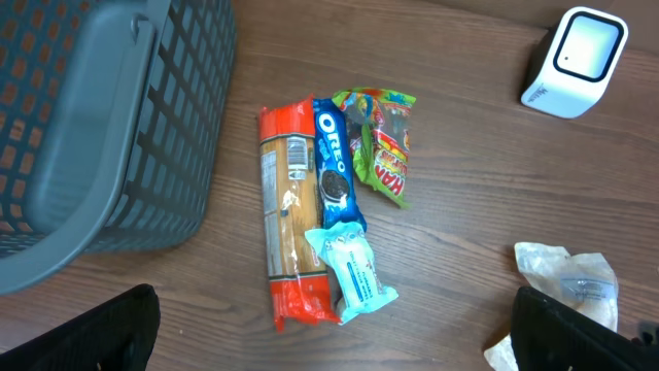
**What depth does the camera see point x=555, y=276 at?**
~416mm

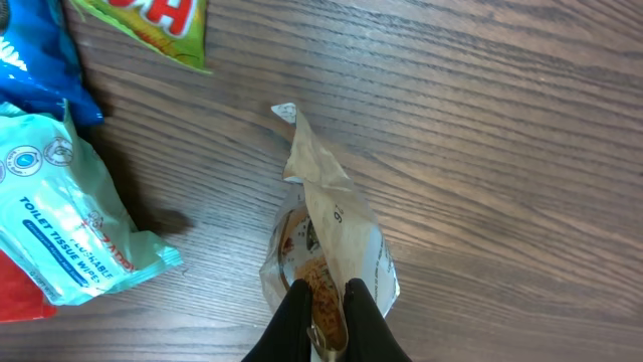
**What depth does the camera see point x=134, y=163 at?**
~201mm

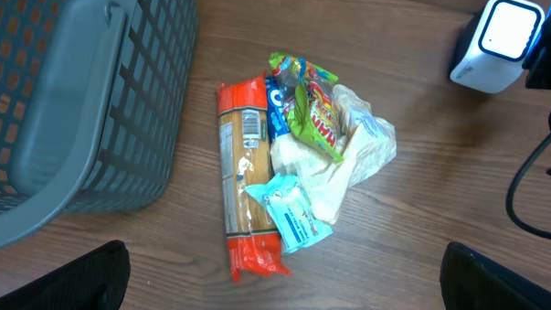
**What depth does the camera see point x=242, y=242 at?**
~393mm

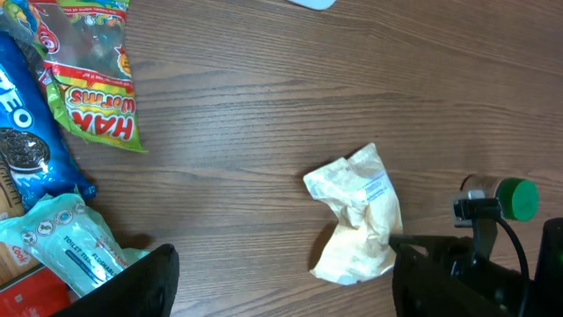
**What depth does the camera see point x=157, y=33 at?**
~323mm

